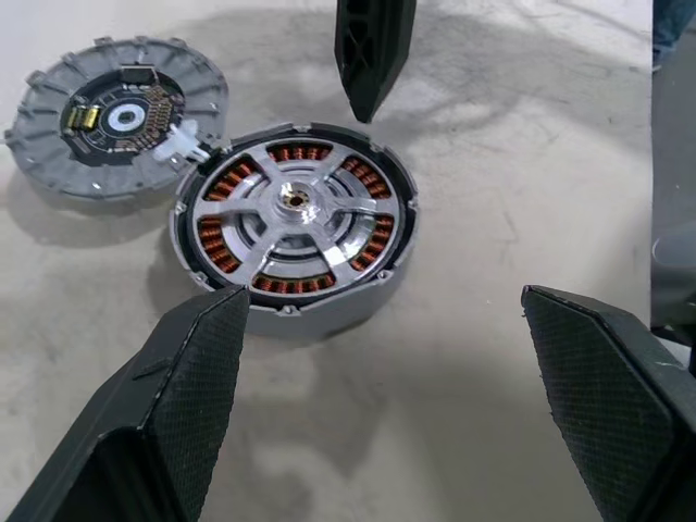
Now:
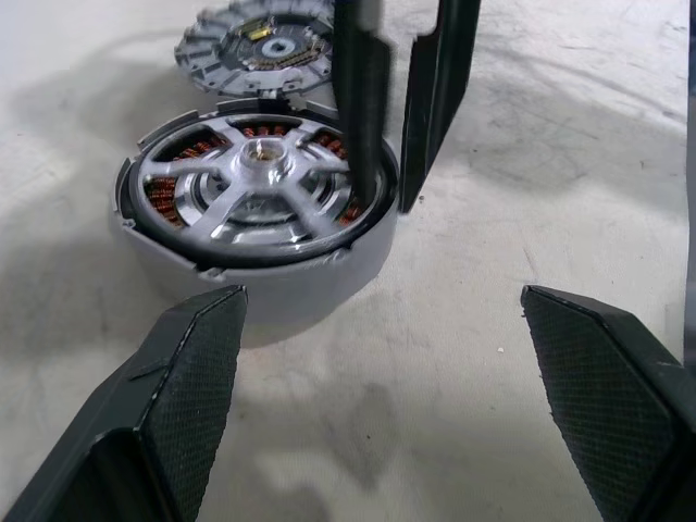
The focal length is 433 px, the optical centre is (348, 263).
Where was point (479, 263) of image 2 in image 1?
[465, 230]
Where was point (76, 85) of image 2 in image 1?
hidden
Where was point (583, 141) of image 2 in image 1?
[553, 107]
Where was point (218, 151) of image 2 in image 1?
moved
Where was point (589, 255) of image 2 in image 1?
[564, 210]
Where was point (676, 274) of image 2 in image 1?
[644, 218]
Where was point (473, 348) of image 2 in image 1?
[466, 304]
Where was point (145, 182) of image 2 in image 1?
moved
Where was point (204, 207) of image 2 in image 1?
moved
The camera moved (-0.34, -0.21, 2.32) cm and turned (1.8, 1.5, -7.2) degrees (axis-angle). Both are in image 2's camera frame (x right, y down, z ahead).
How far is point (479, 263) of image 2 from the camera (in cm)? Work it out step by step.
Same point in image 1: (465, 230)
Lens distortion: small
With the camera's turn undone = (465, 230) rotated by (-1.8, -1.5, 7.2) degrees = (455, 258)
Disparity in x = 455 - 479 = -24 px
Pixels from centre = 455 - 348 = 107 px
Depth = (focal length * move right - pixels from centre * move ahead) / disparity = (433 * (-0.34) - 107 * 2.32) / (-24) = (-147.22 - 248.24) / (-24) = -395.46 / (-24) = 16.5 cm
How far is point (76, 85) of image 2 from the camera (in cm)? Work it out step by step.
Same point in image 1: hidden, so can't triangulate
Depth by eye ≈ 21.1 cm
